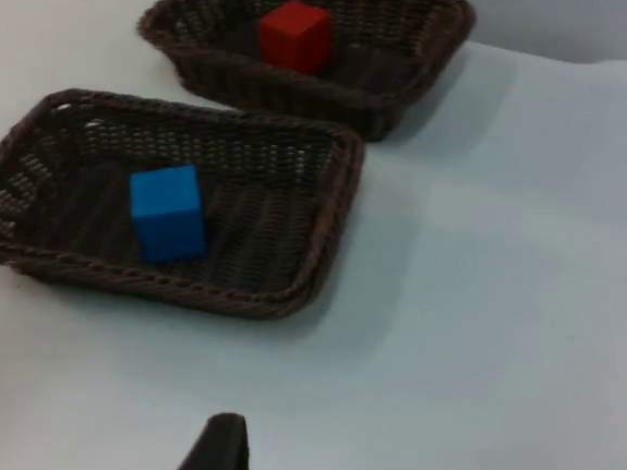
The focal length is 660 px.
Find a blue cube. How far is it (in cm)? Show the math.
Location: (165, 195)
Edge pixels: (161, 169), (173, 260)
Size in the image = √((173 − 161)² + (260 − 169)²) = 92 px
Real size ≈ 7.0 cm
Distance from the camera = focal length × real size / size in the image = 660 × 7.0 / 92 = 50.2 cm
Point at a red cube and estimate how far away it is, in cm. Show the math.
Location: (296, 29)
Edge pixels: (259, 32), (331, 41)
Size in the image = √((331 − 259)² + (41 − 32)²) = 73 px
Real size ≈ 7.0 cm
Distance from the camera = focal length × real size / size in the image = 660 × 7.0 / 73 = 63.3 cm
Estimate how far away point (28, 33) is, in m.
0.787
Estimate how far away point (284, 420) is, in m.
0.433
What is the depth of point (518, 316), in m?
0.477
